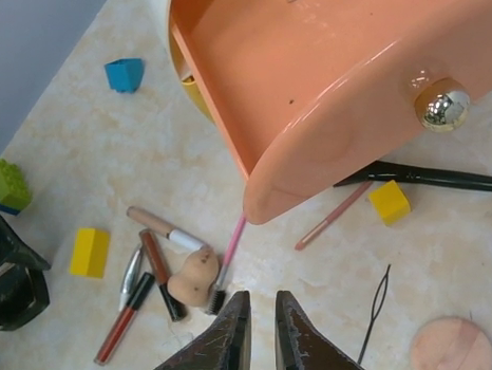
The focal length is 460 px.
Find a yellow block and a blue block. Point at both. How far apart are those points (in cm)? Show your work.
Yellow block: pixel (93, 238), depth ≈ 47.9 cm
Blue block: pixel (125, 71), depth ≈ 51.9 cm
Offset across the image ≈ 19.1 cm
Depth offset = 51.9 − 47.9 = 4.0 cm
Total distance = √(offset across the image² + depth offset²) = √(19.1² + 4.0²) = 19.5 cm
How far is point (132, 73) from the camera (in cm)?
52.6
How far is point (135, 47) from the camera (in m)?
0.561
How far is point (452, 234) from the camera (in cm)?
37.5
